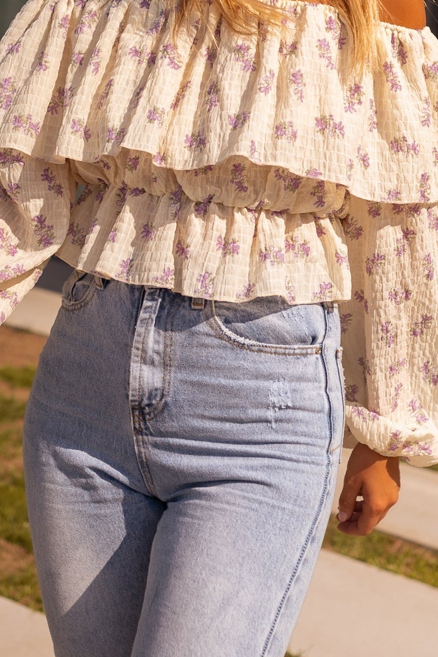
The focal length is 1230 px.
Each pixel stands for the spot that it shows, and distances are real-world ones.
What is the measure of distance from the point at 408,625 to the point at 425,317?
1853 millimetres

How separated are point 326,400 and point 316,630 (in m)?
1.93

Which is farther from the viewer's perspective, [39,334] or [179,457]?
[39,334]

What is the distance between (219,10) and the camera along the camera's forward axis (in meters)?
1.66

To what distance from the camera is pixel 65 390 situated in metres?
1.66

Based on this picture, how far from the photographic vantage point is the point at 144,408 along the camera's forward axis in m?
1.57

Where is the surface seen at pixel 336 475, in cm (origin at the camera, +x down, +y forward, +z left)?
(19, 161, -15)

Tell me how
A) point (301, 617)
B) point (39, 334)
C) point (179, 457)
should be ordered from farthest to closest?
point (39, 334)
point (301, 617)
point (179, 457)

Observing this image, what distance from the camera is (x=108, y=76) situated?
5.65ft

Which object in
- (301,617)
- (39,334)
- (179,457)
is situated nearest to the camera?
(179,457)

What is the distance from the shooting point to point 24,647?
3.17 m

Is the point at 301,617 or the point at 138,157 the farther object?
the point at 301,617

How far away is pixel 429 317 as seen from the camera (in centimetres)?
182

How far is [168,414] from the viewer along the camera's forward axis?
156cm

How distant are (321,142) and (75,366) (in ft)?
1.45

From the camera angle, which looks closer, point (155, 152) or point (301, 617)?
point (155, 152)

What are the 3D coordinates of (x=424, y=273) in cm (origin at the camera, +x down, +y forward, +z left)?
(-8, 178, -30)

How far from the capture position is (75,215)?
5.81 ft

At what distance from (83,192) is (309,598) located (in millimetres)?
2114

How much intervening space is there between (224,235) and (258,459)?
0.96ft

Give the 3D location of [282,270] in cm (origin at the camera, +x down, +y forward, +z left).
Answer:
(-7, 159, -8)

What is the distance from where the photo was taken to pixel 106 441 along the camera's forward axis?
1.62m

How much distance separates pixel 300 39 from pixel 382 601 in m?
2.27
